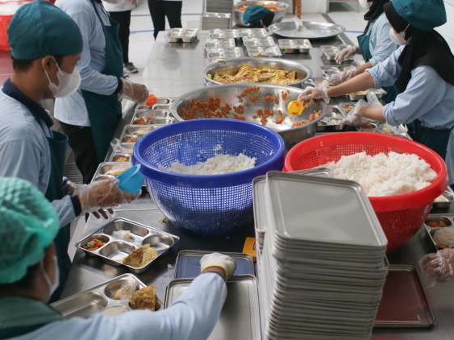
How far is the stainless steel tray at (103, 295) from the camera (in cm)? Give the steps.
Opposite edges: (63, 316), (143, 283)
True size ≈ 29.1 cm
Size in the image = sqrt((143 - 63)^2 + (316 - 283)^2) = 87 px
Focal length ≈ 510 px
Distance = focal length * true size / size in the image = 510 * 29.1 / 87 = 170.6 cm
